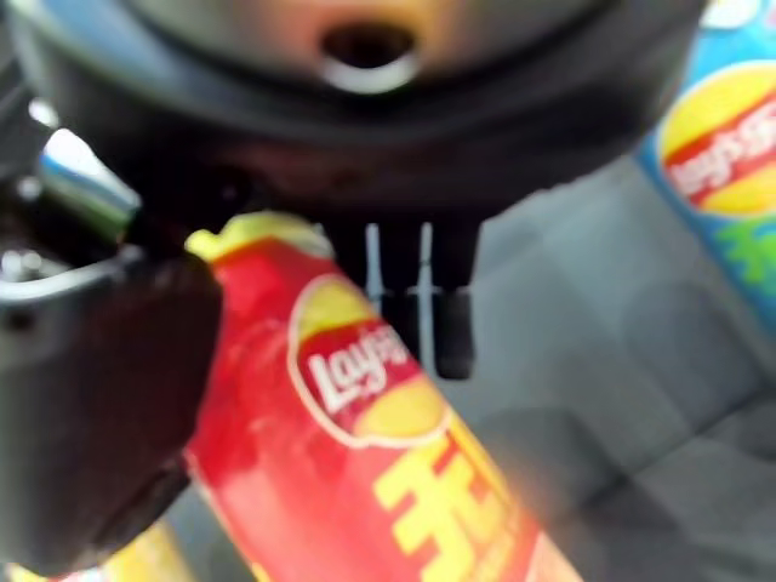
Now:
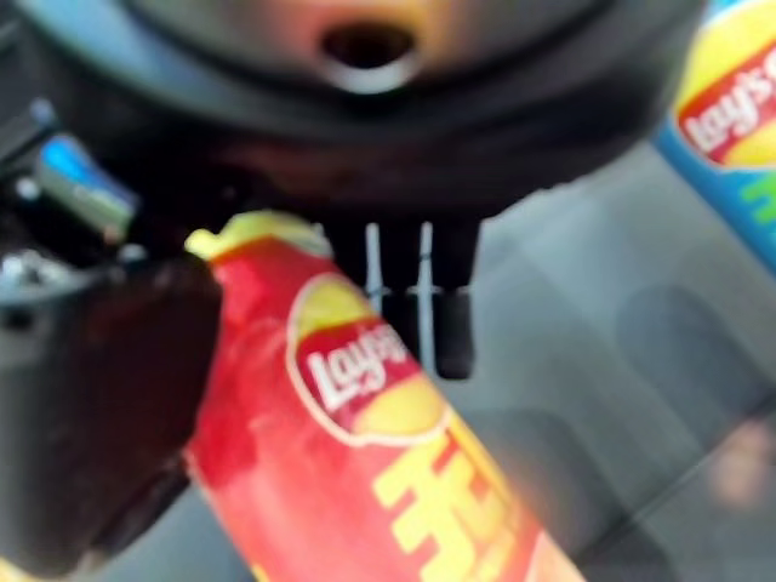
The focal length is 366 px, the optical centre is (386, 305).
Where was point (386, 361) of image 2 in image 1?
on the gripper
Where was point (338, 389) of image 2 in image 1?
moved
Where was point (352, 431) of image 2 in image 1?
moved
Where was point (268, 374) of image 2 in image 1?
moved
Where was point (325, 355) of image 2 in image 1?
moved
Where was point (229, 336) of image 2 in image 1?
moved
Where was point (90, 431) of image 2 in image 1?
on the gripper
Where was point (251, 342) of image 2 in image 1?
moved
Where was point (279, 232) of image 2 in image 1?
moved
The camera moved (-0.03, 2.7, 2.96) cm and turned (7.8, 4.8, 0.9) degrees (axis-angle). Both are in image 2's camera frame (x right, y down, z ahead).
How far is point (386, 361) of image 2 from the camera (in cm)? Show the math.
Same point in image 1: it moves with the camera, so can't triangulate
Estimated depth ≈ 9.1 cm
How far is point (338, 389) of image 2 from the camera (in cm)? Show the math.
Same point in image 1: it moved, so can't triangulate
Estimated depth ≈ 8.3 cm
